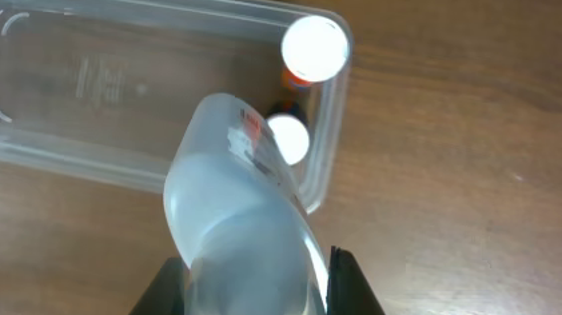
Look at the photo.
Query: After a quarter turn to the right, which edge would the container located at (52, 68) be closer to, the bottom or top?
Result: top
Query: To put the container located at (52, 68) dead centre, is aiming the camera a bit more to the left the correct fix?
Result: yes
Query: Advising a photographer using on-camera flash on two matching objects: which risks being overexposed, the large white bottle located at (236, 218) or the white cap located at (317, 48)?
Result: the large white bottle
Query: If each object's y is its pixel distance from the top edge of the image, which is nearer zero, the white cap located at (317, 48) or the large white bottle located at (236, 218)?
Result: the white cap
